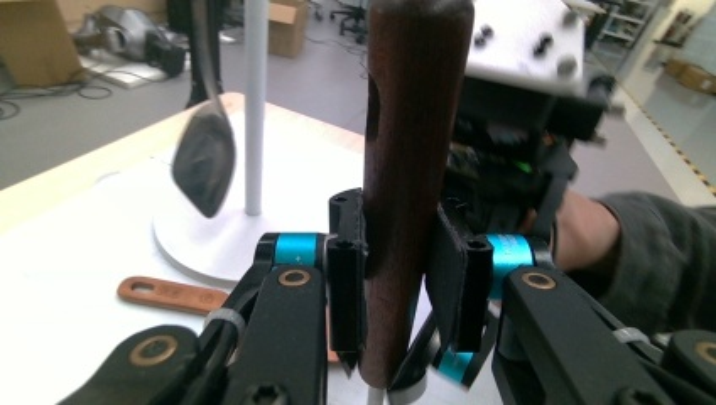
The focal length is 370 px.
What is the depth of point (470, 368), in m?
0.121
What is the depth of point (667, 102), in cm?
364.9
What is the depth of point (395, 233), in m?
0.087
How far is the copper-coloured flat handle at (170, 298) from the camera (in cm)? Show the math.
Actual span: about 2.5 cm
Edge pixels: (169, 310), (174, 281)
Apparent span = sqrt((174 - 169)^2 + (310 - 281)^2) = 29 px
Depth = focal length * actual span / apparent span = 370 * 2.5 / 29 = 31.9 cm
